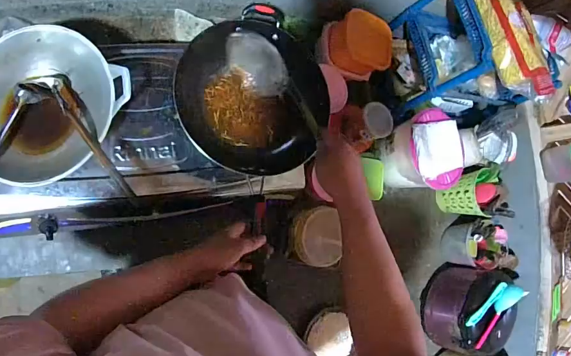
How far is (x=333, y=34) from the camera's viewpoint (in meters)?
0.955

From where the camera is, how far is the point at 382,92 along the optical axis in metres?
1.142

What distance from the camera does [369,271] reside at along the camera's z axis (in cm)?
52.0

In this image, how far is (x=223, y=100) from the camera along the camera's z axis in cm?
79.7

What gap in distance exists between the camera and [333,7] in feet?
3.137

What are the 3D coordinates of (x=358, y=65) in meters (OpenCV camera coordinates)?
(0.187, -0.286, 0.960)

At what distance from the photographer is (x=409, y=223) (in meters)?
1.175

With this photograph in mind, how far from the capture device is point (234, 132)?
0.814m

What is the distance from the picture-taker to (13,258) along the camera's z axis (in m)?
0.707

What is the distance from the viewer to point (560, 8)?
98.1 centimetres

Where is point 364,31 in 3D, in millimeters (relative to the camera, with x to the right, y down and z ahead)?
(197, -360, 910)

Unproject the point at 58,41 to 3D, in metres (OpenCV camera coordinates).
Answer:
(-0.413, -0.263, 0.614)
